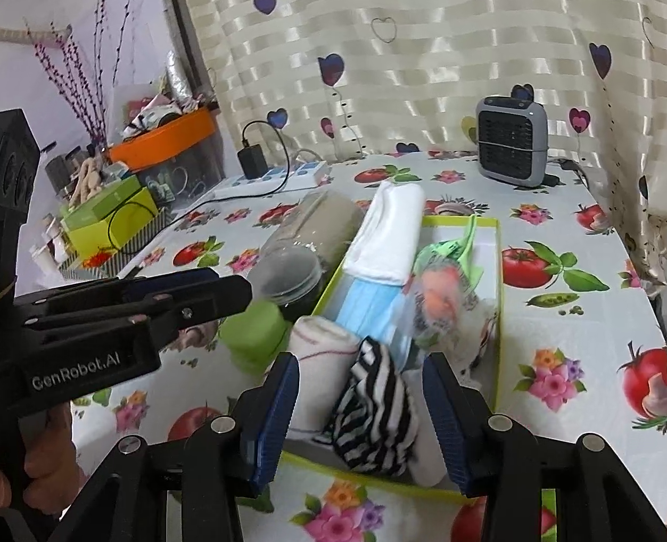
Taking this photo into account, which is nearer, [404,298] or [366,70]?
[404,298]

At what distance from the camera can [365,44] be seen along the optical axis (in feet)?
1.604

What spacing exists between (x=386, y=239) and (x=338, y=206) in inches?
5.52

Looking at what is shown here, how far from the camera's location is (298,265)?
0.975 feet

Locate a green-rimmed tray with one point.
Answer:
[493, 294]

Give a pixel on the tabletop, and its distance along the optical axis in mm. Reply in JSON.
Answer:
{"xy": [562, 326], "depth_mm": 229}

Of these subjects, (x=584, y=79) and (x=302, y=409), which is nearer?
(x=302, y=409)

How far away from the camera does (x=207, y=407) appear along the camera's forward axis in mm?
264

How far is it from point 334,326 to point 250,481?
14.3 cm

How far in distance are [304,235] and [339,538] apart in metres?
0.271

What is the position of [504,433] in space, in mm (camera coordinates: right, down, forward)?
(43, 41, 67)

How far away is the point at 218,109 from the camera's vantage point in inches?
28.72

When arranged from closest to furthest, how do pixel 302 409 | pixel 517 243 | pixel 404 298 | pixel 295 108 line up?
pixel 302 409
pixel 404 298
pixel 517 243
pixel 295 108

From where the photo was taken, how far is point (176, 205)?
0.751m

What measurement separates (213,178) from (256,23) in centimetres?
42.9

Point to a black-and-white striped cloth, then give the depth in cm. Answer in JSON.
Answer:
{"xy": [376, 417], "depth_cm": 15.4}

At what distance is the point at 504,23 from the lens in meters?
0.382

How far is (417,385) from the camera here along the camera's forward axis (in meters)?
0.171

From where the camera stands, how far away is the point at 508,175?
0.433 meters

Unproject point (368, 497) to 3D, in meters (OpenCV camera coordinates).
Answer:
(0.020, 0.146, 0.174)
